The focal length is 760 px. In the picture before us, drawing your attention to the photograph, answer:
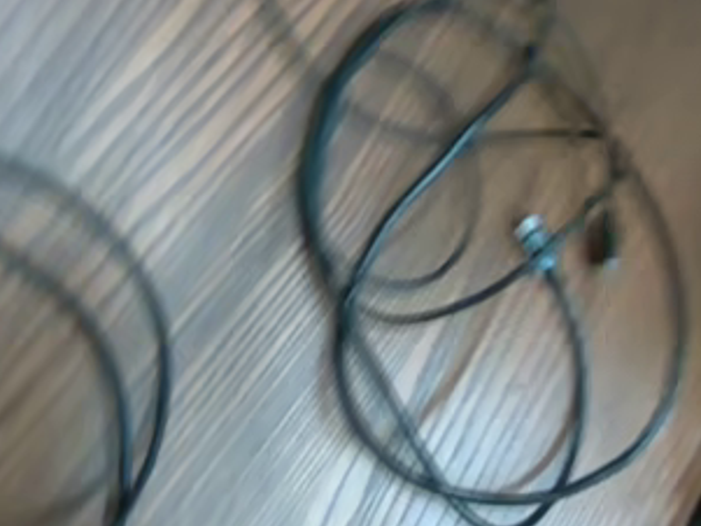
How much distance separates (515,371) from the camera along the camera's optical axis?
0.358 meters

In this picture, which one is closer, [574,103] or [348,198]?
[348,198]

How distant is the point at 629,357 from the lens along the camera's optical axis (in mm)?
385

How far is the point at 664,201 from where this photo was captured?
1.271 ft

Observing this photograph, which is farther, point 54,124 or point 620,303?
point 620,303

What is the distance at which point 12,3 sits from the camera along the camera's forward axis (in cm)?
27.0

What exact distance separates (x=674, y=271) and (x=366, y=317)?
0.584 feet

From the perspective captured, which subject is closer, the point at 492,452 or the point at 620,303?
the point at 492,452

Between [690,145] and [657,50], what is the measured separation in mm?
52

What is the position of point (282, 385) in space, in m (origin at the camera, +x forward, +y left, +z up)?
(0.313, 0.028, -0.051)

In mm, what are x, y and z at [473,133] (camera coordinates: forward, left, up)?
(340, -55, 57)

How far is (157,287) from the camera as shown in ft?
0.958

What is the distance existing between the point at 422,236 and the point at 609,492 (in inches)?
6.91

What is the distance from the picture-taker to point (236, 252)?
0.303 meters

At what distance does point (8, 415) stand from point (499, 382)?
0.690 feet

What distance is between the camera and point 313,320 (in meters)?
0.317

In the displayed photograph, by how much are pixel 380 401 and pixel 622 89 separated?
0.194 metres

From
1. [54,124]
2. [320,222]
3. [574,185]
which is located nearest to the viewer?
[54,124]

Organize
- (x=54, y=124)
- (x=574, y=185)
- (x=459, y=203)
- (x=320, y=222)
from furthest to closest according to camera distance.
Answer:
(x=574, y=185) > (x=459, y=203) > (x=320, y=222) > (x=54, y=124)

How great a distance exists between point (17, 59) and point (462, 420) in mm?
233

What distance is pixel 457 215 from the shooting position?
341 millimetres

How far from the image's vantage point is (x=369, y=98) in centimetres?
32.2

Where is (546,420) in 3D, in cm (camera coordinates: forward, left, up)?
(36.6, -9.7, -7.8)
